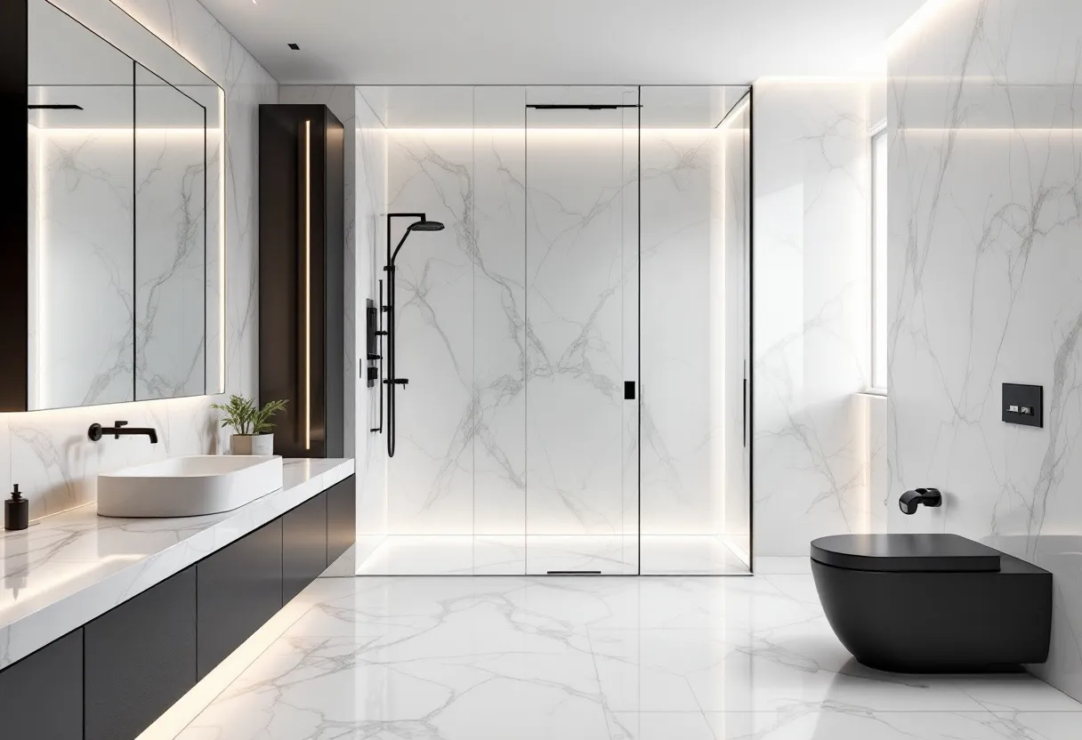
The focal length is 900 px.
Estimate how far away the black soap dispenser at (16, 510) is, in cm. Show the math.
Edges: (16, 484), (16, 530)
True size ≈ 12.0 cm
Size in pixels = 530 - 484 = 46 px
Depth = focal length · true size / size in pixels = 900 · 12.0 / 46 = 234.8 cm
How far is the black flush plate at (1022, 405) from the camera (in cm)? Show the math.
Edges: (1022, 384), (1022, 425)
True size ≈ 14.1 cm
Size in pixels = 425 - 384 = 41 px
Depth = focal length · true size / size in pixels = 900 · 14.1 / 41 = 309.5 cm
